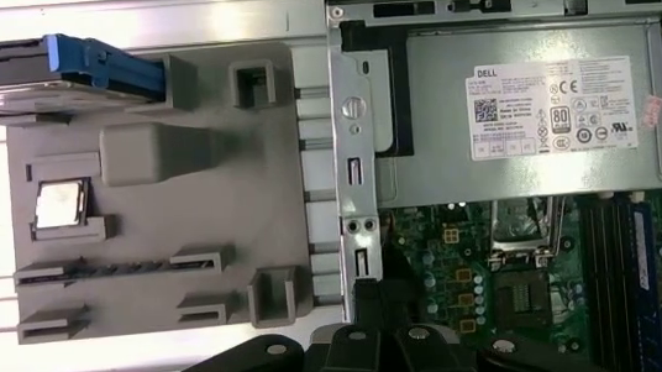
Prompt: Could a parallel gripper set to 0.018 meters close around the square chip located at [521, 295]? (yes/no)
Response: No

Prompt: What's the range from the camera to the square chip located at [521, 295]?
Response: Roughly 35.8 centimeters from the viewpoint.

